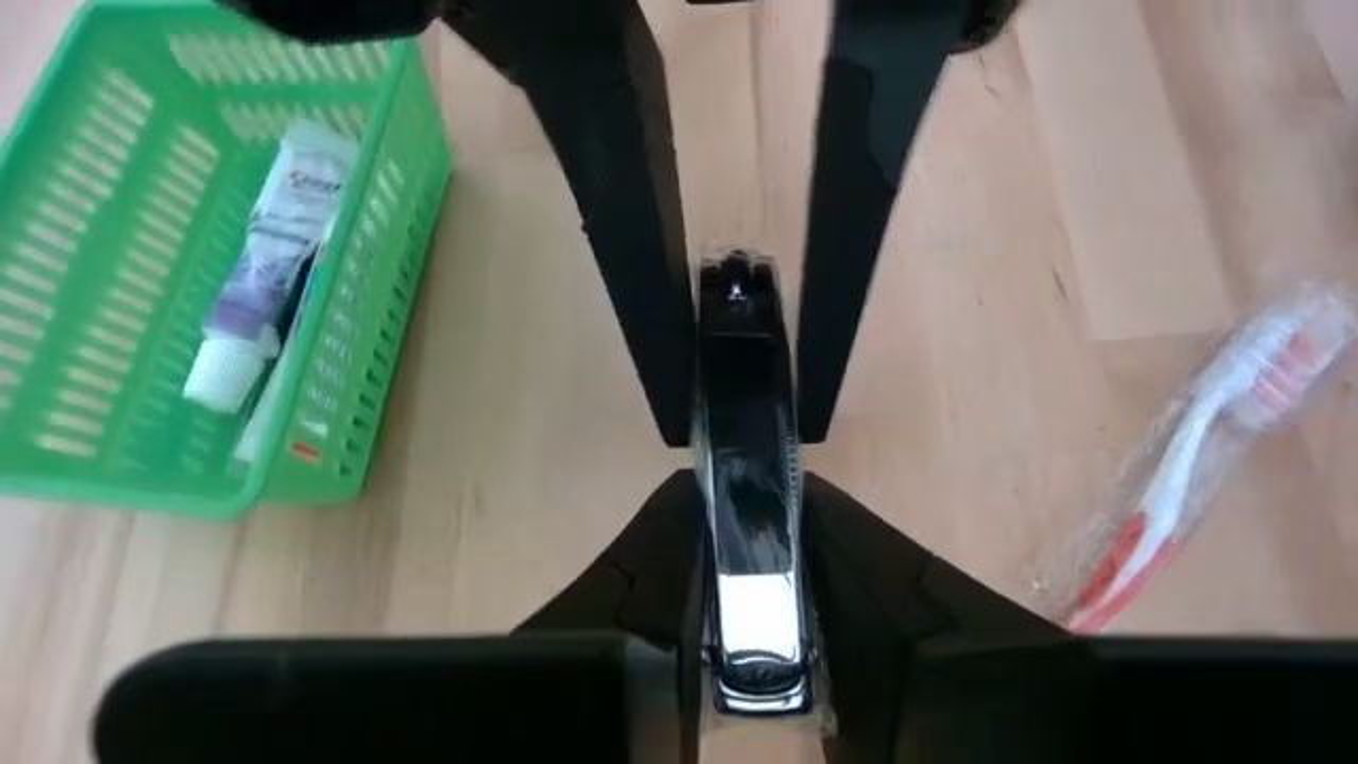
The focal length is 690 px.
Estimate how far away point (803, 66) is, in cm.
24.4
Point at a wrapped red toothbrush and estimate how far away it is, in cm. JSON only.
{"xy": [1199, 478], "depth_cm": 18.0}
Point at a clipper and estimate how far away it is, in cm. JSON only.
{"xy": [762, 605], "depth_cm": 8.1}
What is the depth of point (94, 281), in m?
0.208
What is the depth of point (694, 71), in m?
0.248
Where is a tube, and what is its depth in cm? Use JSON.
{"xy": [266, 255], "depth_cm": 20.6}
